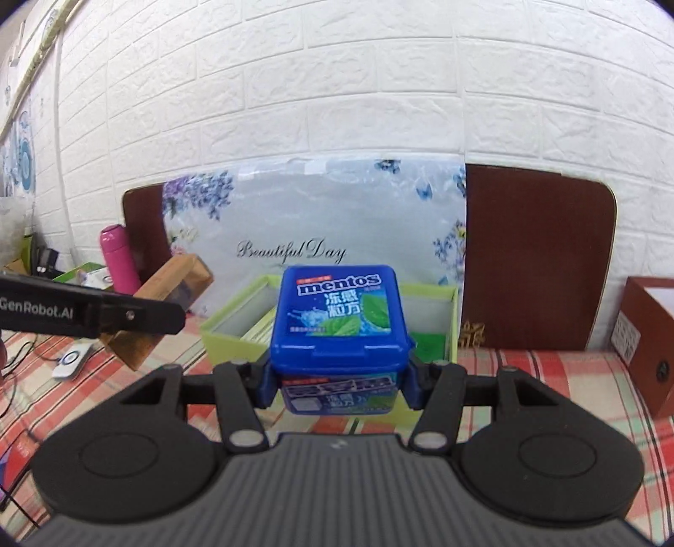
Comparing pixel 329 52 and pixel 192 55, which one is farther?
pixel 192 55

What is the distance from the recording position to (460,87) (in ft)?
1.02

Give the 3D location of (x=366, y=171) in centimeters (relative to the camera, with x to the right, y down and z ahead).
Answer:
(3.5, -12.2, 36.7)

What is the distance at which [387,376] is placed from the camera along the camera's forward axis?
0.11 metres

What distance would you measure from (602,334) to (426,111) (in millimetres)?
411

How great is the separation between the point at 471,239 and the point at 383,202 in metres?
0.12

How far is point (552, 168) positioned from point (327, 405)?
0.38 meters

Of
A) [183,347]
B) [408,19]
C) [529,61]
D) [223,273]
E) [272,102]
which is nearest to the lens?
[529,61]

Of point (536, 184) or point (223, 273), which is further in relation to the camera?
point (223, 273)

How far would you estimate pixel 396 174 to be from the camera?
35.7 cm

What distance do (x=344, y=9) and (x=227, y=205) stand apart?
334mm

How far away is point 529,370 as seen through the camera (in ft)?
1.08

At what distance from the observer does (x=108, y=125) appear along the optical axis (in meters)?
0.50

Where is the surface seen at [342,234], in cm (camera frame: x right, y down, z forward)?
(0.6, -4.8, 40.7)

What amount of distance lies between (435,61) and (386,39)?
6.9 centimetres

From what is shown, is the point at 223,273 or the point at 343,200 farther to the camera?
the point at 223,273

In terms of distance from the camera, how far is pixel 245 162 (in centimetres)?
43.8

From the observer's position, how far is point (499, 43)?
269 millimetres

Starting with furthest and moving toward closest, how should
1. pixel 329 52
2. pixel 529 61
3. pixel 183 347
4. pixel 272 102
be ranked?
1. pixel 183 347
2. pixel 272 102
3. pixel 329 52
4. pixel 529 61

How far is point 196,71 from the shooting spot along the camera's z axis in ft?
1.32

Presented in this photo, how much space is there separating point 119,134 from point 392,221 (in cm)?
59.2

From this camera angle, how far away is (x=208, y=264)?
500mm

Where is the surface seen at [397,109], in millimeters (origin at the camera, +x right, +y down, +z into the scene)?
(74, -203, 348)
